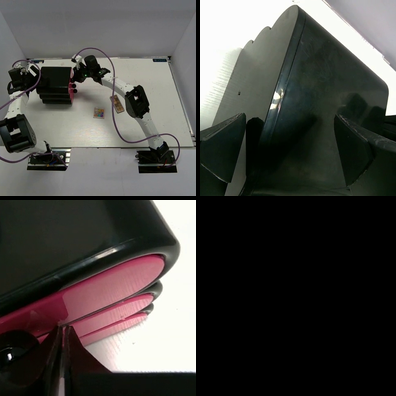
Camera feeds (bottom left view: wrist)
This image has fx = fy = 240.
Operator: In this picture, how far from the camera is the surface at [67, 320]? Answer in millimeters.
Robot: That's 139 millimeters.
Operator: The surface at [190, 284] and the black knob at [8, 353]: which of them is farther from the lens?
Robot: The surface at [190, 284] is farther.
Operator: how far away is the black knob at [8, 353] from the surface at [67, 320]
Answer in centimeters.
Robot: About 4.1 centimeters, straight-line.
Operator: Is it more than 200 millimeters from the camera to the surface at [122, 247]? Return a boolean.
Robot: False
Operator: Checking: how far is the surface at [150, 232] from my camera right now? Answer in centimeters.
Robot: I'd say 10.1 centimeters.
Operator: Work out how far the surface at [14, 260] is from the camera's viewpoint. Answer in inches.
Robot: It's roughly 3.8 inches from the lens.
